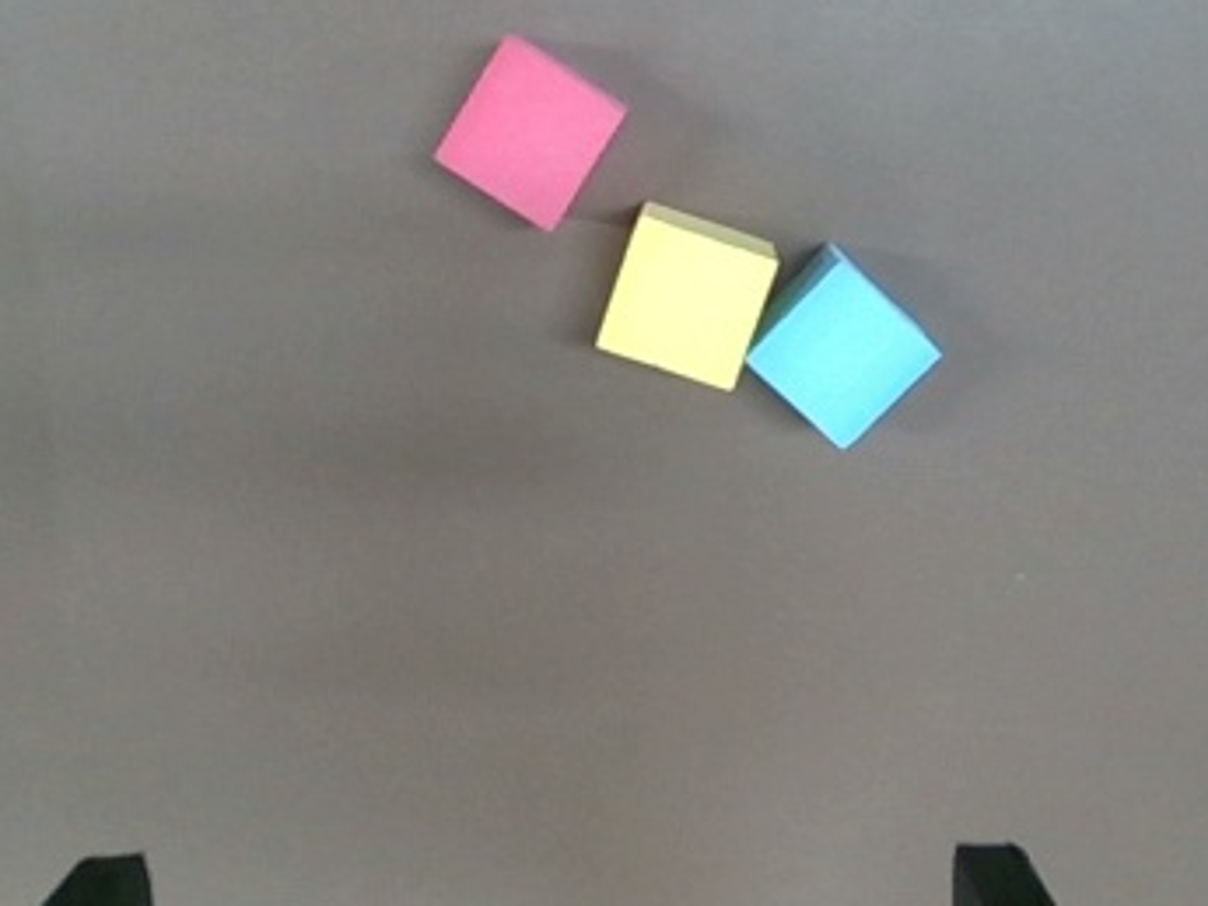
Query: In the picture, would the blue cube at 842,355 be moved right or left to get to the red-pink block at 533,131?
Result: left
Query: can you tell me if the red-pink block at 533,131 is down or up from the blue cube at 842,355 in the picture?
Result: up
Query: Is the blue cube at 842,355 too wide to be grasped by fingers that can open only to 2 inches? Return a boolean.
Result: true
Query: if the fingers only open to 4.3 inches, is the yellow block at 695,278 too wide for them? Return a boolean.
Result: false
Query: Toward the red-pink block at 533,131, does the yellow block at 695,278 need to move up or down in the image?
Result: up
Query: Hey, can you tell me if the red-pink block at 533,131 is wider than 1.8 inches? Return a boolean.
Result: true
